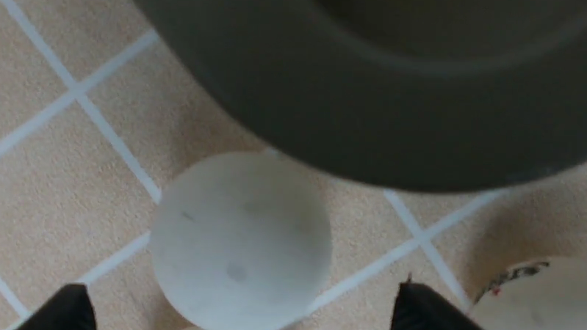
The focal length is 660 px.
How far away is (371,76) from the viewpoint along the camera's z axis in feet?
0.228

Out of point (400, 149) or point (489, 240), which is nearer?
point (400, 149)

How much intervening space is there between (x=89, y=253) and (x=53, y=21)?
5.7 cm

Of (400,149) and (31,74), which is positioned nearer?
(400,149)

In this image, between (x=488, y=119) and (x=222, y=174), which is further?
(x=222, y=174)

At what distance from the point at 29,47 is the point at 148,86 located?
29 mm

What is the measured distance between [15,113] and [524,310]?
122 mm

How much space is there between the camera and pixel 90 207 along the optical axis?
16.0 cm

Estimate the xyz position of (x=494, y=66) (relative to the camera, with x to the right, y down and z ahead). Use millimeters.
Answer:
(20, -10, 71)

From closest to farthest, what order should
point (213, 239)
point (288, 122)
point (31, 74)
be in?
point (288, 122)
point (213, 239)
point (31, 74)

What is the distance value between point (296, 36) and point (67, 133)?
10.4 centimetres

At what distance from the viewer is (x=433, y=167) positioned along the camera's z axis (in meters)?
0.072

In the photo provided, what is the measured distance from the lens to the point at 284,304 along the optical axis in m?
0.133

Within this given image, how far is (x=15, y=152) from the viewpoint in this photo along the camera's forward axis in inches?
6.14

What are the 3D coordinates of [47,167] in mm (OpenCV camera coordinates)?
(-60, 1, 157)

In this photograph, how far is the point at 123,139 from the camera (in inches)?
6.18

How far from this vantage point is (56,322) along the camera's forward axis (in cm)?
9.5

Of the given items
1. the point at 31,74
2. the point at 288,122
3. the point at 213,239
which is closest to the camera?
the point at 288,122

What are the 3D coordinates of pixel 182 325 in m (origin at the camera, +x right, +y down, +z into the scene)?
(-0.028, 0.041, 0.168)

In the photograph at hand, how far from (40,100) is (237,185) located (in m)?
0.058

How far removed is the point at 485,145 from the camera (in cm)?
7.2

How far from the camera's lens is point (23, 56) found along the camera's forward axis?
151 millimetres
